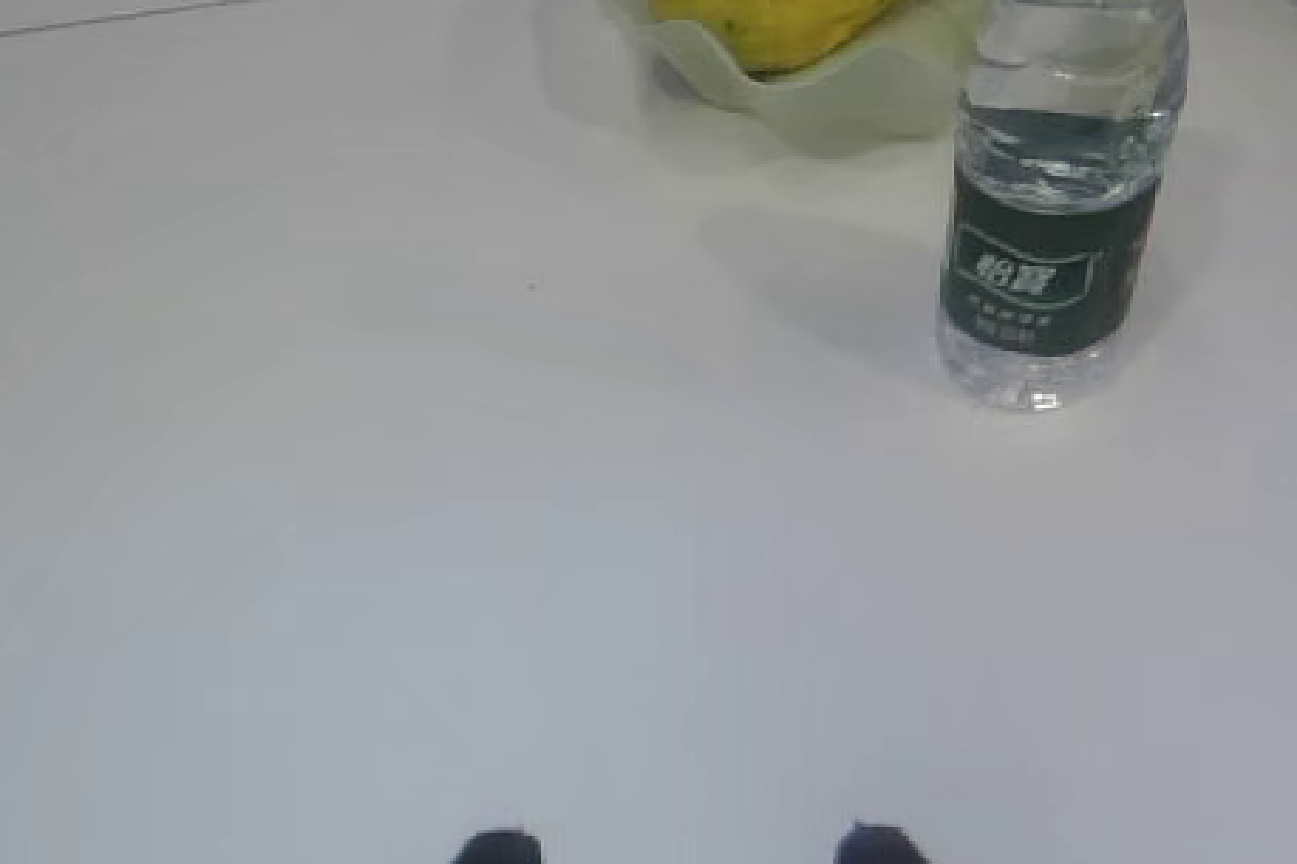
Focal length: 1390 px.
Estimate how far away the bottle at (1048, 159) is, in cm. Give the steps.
Physical size ≈ 5.8 cm
Edges: (957, 135), (1157, 188)
Size in the image = √((1157 − 957)² + (188 − 135)²) = 207 px
Depth = focal length × physical size / size in the image = 1390 × 5.8 / 207 = 38.9 cm
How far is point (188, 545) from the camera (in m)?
0.44
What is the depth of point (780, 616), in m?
0.41
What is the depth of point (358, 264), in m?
0.53
